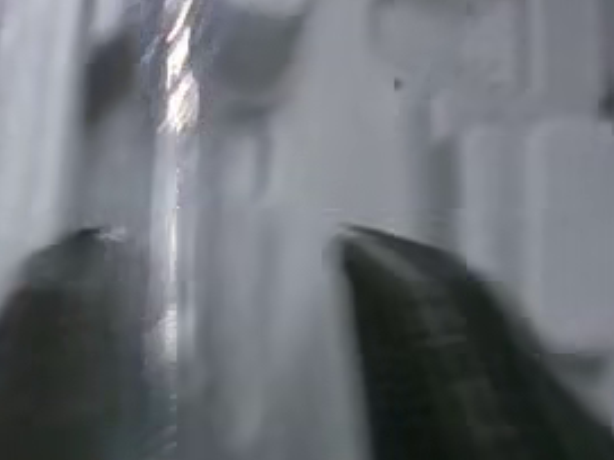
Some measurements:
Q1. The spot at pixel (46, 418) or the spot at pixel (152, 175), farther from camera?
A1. spot at pixel (152, 175)

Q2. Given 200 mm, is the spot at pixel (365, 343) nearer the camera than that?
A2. Yep

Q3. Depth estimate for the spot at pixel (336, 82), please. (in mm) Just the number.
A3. 130

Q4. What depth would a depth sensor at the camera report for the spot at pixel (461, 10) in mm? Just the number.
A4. 138

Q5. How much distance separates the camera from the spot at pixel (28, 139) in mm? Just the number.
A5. 100

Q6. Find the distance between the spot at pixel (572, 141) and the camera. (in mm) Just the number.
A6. 128

